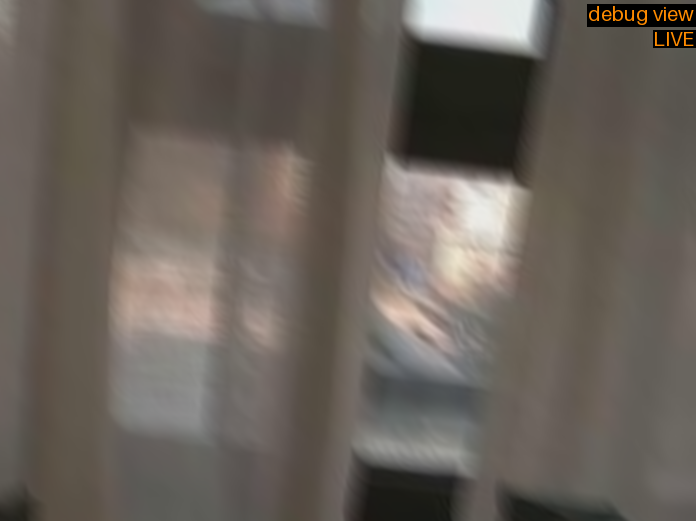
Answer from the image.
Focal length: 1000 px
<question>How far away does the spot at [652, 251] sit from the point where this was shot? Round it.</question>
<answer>Roughly 1.2 m.</answer>
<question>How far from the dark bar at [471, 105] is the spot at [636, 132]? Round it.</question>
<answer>Roughly 0.3 m.</answer>
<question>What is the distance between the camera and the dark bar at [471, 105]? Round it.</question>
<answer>Roughly 1.4 m.</answer>
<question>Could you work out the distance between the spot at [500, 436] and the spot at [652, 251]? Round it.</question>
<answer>Roughly 0.3 m.</answer>
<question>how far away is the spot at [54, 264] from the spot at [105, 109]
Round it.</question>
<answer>Roughly 0.2 m.</answer>
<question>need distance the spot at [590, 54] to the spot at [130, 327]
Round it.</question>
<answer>Roughly 0.6 m.</answer>
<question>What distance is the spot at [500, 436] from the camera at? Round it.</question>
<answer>Roughly 1.2 m.</answer>
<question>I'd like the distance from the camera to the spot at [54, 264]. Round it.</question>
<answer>Roughly 1.3 m.</answer>
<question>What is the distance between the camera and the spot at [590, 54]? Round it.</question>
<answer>Roughly 1.2 m.</answer>
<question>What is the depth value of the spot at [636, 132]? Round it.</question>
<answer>Roughly 1.2 m.</answer>
